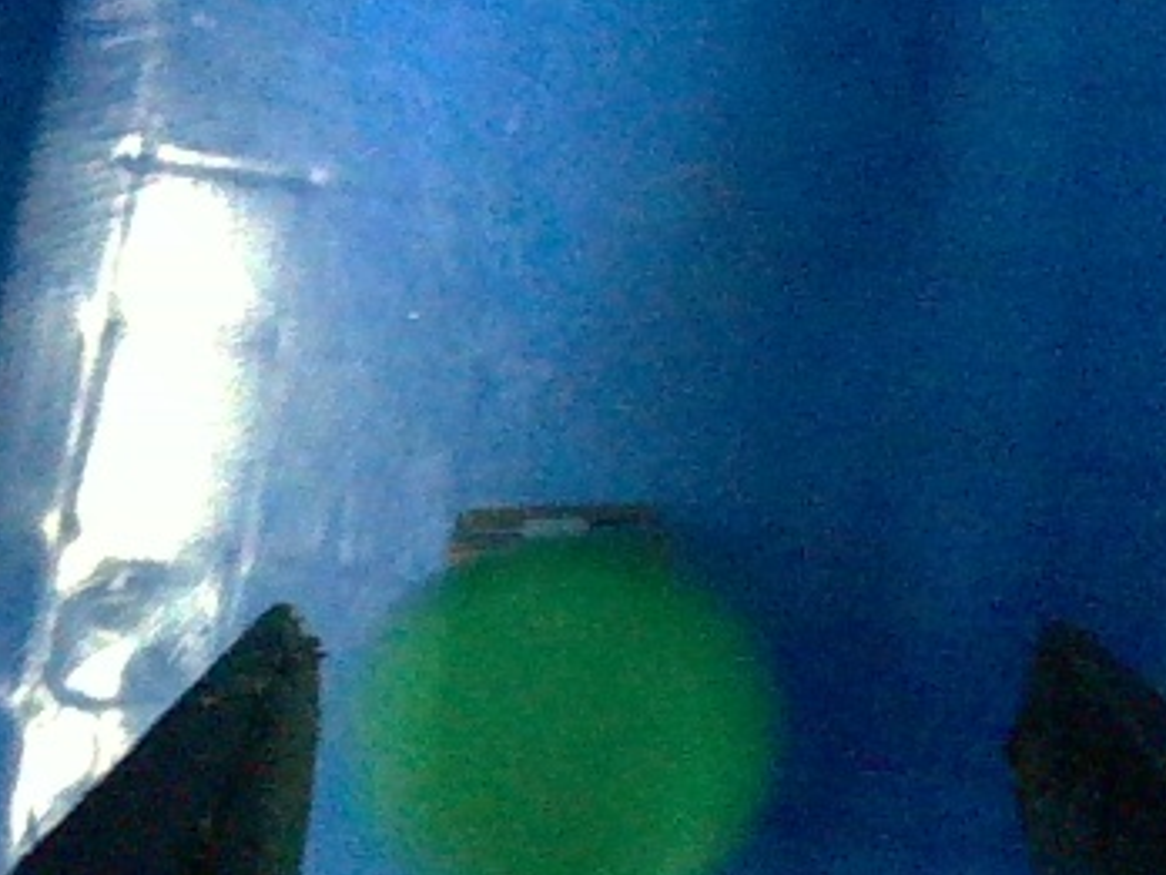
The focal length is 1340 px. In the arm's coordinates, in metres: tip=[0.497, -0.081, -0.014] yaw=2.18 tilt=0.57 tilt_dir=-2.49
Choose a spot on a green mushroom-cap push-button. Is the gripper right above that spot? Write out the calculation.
Green mushroom-cap push-button: pixel (567, 732)
Spot straight below the gripper: (648, 620)
Error right in the image ≈ -0.007 m
Error up in the image ≈ -0.010 m
Image right, in the arm's axes = (cos(yaw), sin(yaw)) = (cos(2.18), sin(2.18)) = (-0.572, 0.820)
Image up, in the arm's axes = (-sin(yaw), cos(yaw)) = (-0.820, -0.572)
Move = error right × image right + error up × image up = -0.007 × (-0.572, 0.820) + (-0.010) × (-0.820, -0.572) = (0.012, 0.000) m
New position = tip + move = (0.497, -0.081) + (0.012, 0.000) = (0.509, -0.081) m
Distance to move = √(0.012² + 0.000²) = 0.012 m
Lined up (within 0.02 m)? 0.012 < 0.02, so yes
